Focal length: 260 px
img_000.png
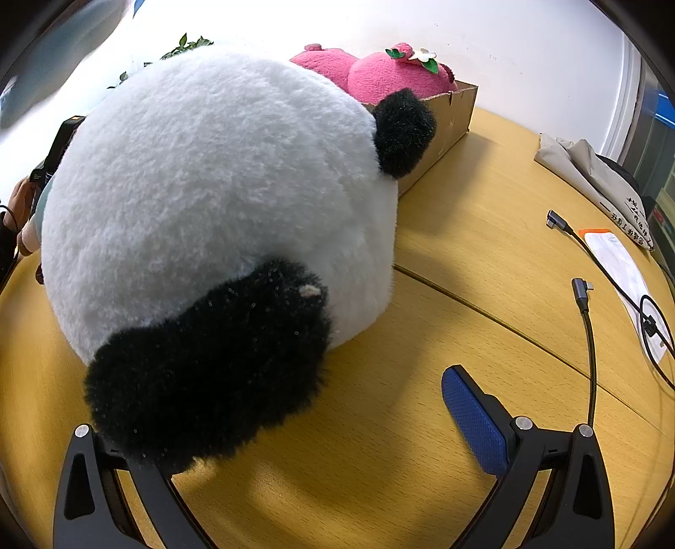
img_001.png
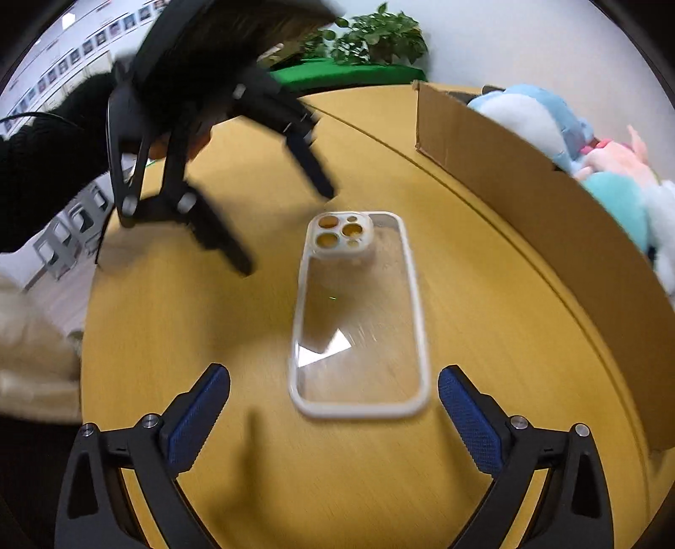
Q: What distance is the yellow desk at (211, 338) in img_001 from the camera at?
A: 139 millimetres
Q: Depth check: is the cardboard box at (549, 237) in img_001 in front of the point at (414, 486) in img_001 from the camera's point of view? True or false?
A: false
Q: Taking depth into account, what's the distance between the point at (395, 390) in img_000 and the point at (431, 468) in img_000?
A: 40 millimetres
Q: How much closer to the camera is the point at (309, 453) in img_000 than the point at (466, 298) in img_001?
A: 50 millimetres
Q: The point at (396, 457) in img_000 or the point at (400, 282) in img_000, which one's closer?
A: the point at (396, 457) in img_000
